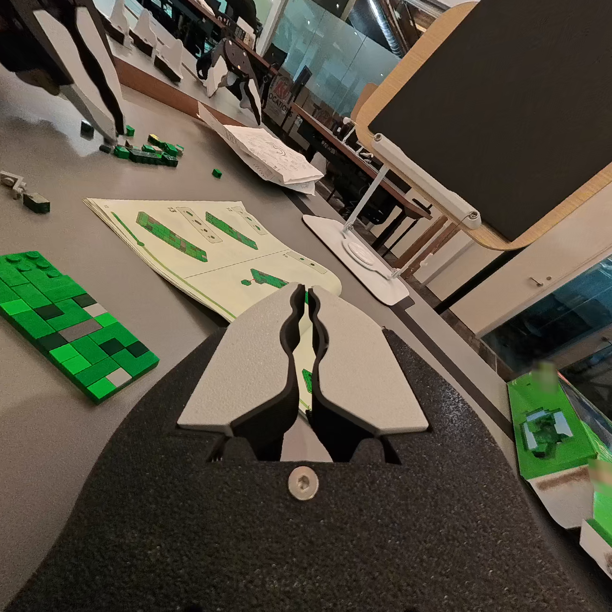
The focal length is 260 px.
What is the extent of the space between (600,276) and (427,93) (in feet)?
12.092

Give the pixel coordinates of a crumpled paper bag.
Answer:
[274,158]

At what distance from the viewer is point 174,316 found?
0.572ft

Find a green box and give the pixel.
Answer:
(546, 427)

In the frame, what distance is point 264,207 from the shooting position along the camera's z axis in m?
0.396

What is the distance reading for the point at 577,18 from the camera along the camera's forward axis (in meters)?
0.326

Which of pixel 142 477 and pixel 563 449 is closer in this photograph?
pixel 142 477

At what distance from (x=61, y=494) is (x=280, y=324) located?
103 millimetres

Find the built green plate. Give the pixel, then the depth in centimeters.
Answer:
[66,324], 12.8 centimeters

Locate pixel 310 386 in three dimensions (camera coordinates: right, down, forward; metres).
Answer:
(0.003, 0.062, 0.198)

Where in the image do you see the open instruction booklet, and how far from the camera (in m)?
(205,245), 0.245 m

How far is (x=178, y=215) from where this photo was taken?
9.93 inches

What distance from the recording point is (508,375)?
9.678ft

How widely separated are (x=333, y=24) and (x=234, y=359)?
5740 mm

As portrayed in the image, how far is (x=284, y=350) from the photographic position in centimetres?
8.5

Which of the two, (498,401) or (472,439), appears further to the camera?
(498,401)

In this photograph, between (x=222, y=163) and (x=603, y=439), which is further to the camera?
(x=222, y=163)

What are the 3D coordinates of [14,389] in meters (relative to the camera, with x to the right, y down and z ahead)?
(-0.121, 0.035, 0.107)

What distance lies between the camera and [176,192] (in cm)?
28.1

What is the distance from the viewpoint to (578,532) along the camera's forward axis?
0.809 ft

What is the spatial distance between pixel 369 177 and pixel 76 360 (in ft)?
6.163
